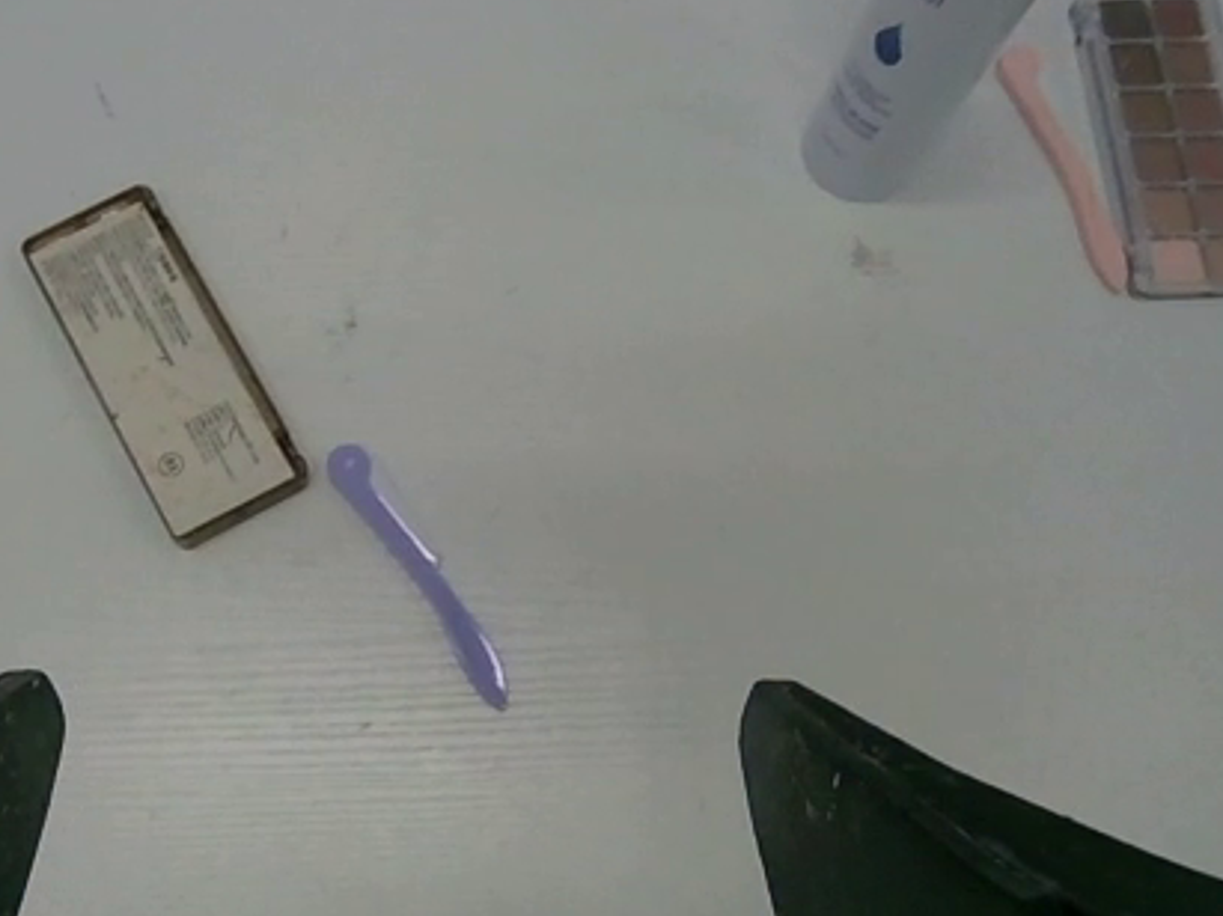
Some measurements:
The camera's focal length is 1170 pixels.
- Would a person carrying the pink stick located at [1063, 159] over to the closed brown palette located at [162, 367] have to move it toward the right or the left side of the photo?
- left
- As the frame is displayed, does the purple stick located at [418, 572] sit down or up from the closed brown palette located at [162, 367]?
- down
- In relation to the open palette located at [1176, 96], is the purple stick located at [418, 572] right or left in the image?
- left
- If the pink stick located at [1063, 159] were slid to the purple stick located at [418, 572], which way would it move in the image, down or up?
- down
